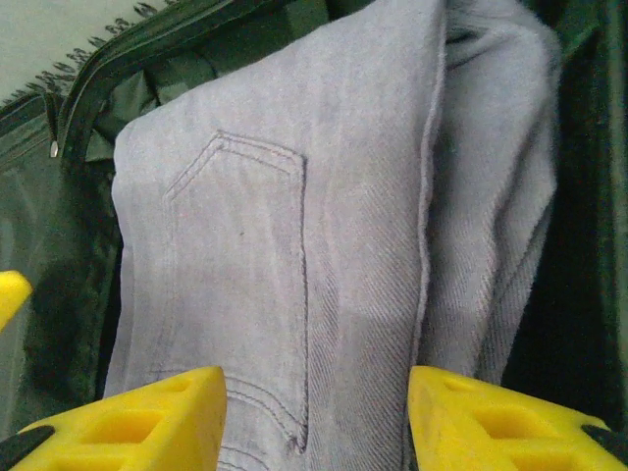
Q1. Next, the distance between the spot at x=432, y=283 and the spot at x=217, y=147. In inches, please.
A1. Approx. 5.0 inches

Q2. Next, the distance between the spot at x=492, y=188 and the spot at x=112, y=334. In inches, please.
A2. Approx. 10.7 inches

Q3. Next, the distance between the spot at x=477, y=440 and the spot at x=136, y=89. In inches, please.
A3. Approx. 11.0 inches

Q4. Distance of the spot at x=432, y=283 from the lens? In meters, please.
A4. Approx. 0.111 meters

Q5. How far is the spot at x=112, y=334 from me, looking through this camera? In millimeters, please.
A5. Approx. 276 millimeters

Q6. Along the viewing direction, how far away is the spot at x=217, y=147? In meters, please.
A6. Approx. 0.189 meters

